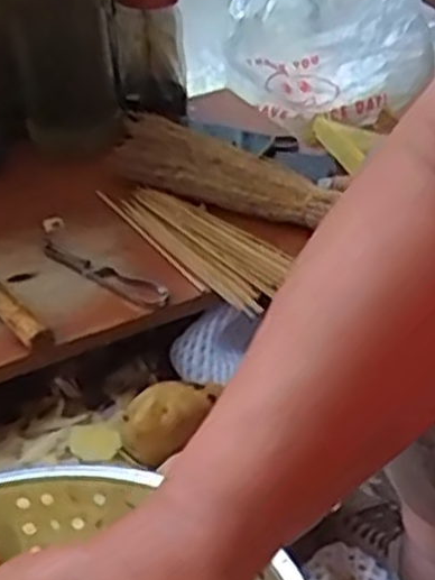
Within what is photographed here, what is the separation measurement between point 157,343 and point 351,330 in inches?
19.65

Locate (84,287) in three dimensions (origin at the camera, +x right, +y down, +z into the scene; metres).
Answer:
(-0.122, -0.001, 0.797)

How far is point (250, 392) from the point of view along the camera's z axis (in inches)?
12.92

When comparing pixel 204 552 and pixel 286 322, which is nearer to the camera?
pixel 204 552

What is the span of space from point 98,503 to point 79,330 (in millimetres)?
244

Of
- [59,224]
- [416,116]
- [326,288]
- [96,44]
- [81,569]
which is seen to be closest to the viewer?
[81,569]

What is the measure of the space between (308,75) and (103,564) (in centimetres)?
101.8

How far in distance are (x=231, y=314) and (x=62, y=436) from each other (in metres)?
0.190

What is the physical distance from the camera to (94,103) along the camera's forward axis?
1.042m

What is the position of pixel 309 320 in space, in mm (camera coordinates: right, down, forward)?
(36, 12, 333)

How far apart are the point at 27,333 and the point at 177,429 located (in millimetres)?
147

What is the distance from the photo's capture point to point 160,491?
306 millimetres

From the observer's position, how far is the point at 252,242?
816 mm

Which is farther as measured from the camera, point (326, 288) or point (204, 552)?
point (326, 288)

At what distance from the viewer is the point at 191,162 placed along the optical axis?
89.2cm

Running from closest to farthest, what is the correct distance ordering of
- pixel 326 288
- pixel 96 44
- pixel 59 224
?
pixel 326 288 → pixel 59 224 → pixel 96 44

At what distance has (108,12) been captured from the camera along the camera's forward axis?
3.262ft

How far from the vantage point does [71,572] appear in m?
0.273

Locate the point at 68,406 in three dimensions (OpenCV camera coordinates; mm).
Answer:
(-130, 103, 755)

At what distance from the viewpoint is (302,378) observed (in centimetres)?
31.9

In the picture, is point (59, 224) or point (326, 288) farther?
point (59, 224)

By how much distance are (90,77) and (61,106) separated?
48 mm

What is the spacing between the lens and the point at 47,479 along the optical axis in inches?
21.16
